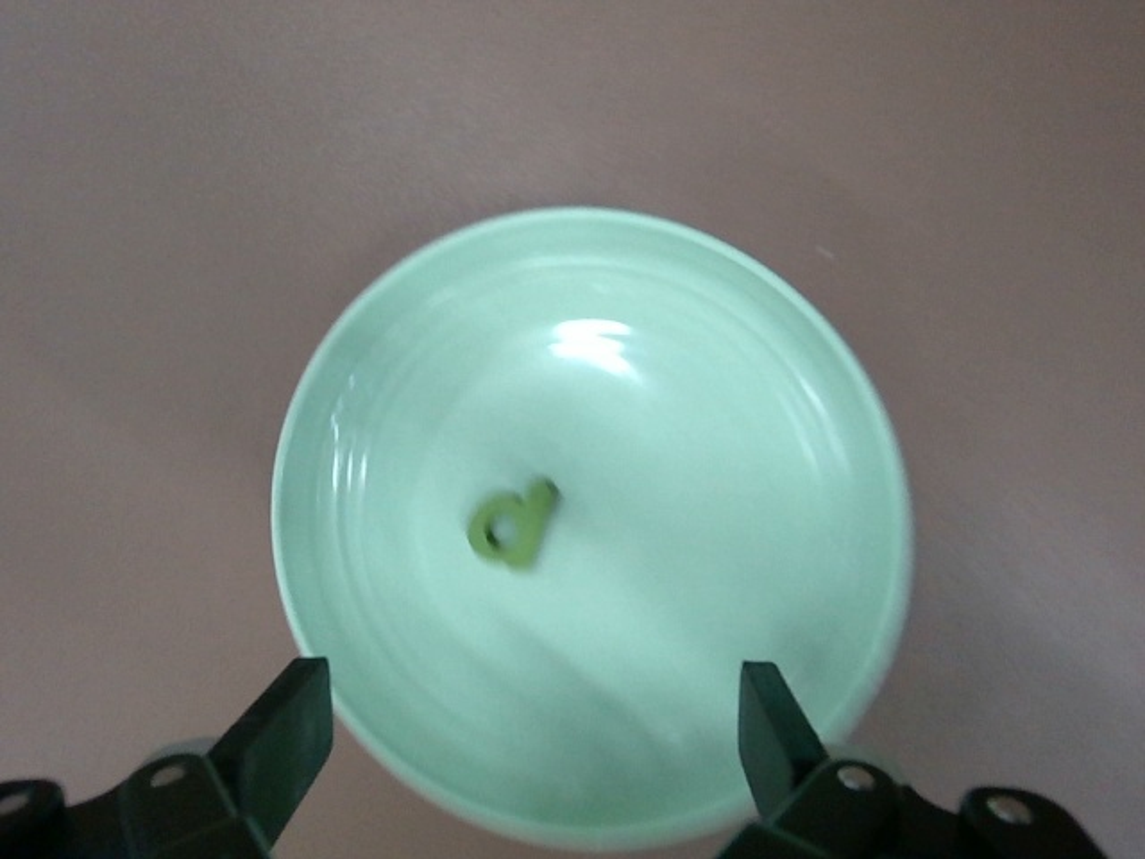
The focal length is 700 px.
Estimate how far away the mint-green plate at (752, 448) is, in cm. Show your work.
Physical size ~ 19.7 cm
Opposite edges: (272, 529), (911, 529)
Size in pixels = 911 - 272 = 639 px
Distance from the camera = focal length * physical size / size in pixels = 700 * 19.7 / 639 = 21.6 cm
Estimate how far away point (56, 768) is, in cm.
27.7
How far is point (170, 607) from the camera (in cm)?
26.3
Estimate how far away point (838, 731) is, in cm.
20.7
